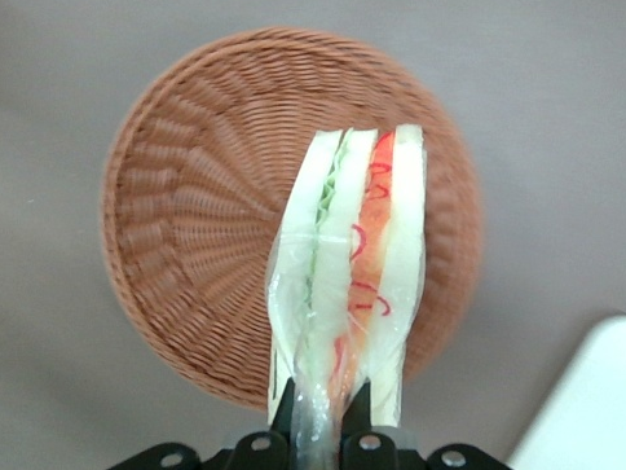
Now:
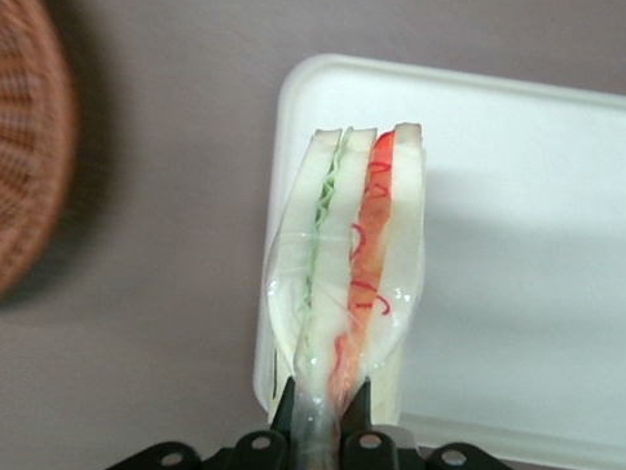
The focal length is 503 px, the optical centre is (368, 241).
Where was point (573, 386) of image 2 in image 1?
out of view
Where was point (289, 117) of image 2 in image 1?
[588, 344]
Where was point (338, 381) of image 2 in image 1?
moved
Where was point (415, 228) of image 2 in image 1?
moved
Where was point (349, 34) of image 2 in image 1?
out of view
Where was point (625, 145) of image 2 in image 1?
out of view
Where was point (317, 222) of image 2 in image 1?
moved
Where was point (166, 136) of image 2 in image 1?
[485, 322]
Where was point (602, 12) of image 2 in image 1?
out of view
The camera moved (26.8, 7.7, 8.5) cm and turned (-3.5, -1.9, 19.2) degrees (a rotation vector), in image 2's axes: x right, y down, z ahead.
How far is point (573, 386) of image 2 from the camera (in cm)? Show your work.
In image 1: out of view, so can't triangulate
Estimated depth: about 36.9 cm
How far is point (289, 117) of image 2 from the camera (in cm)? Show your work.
In image 1: (588, 344)
Lens distortion: small
Without the rotation = (588, 344) rotated by (3.5, 1.9, -19.2) degrees = (623, 233)
Shift in x = 623 - 289 = 334 px
Pixels from centre = 623 - 368 = 255 px
Depth = (focal length * move right - pixels from centre * move ahead) / shift = (503 * 26.8 - 255 * 8.5) / 334 = (13480.4 - 2167.5) / 334 = 11312.9 / 334 = 33.9 cm
